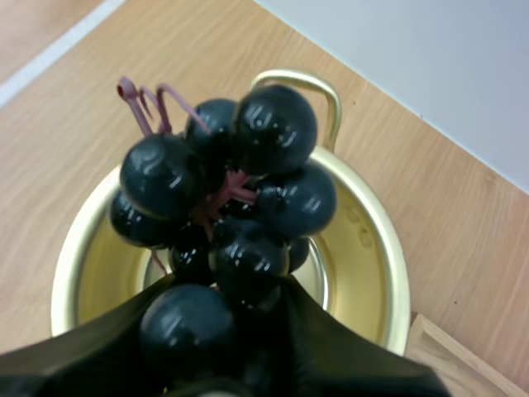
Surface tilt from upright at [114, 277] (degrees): 9°
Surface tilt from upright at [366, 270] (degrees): 8°
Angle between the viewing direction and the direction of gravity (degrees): 17°
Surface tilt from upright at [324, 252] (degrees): 15°
